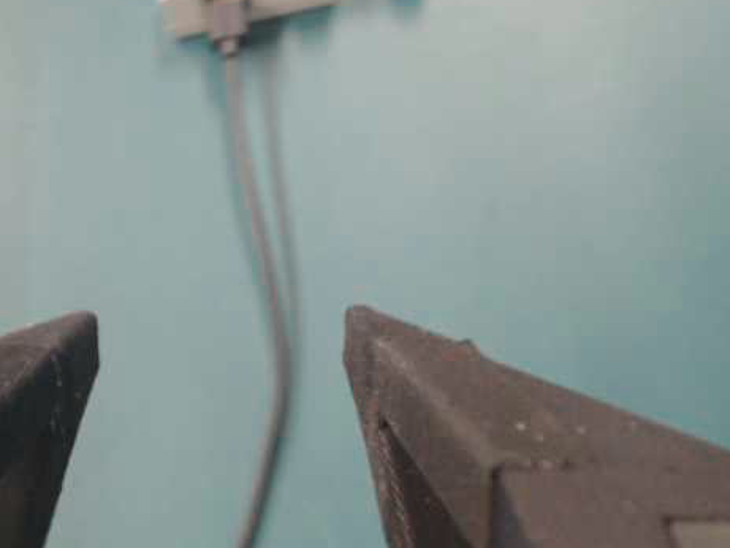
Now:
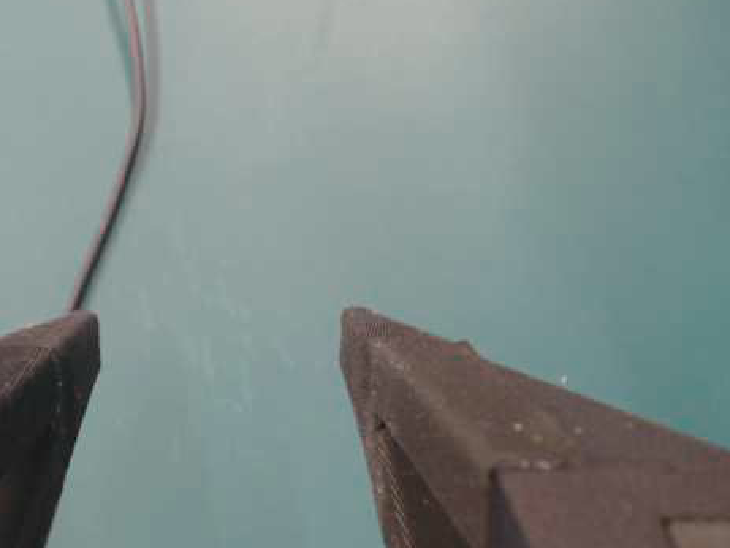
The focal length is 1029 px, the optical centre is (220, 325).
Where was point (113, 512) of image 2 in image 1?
out of view
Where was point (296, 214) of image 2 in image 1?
hidden
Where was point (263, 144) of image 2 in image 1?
hidden
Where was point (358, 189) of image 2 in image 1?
hidden
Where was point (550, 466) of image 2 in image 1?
on the gripper
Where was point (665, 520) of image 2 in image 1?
on the gripper
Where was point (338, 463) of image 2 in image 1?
out of view
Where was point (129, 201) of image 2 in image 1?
[274, 496]
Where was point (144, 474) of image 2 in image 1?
out of view
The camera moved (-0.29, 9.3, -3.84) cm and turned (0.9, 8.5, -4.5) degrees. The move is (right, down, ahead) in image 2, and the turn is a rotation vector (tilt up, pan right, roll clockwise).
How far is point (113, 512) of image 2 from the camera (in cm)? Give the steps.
Match in image 1: out of view, so can't triangulate
Estimated depth ≈ 27.6 cm
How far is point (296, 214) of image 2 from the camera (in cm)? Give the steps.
Match in image 1: hidden, so can't triangulate
Estimated depth ≈ 32.8 cm
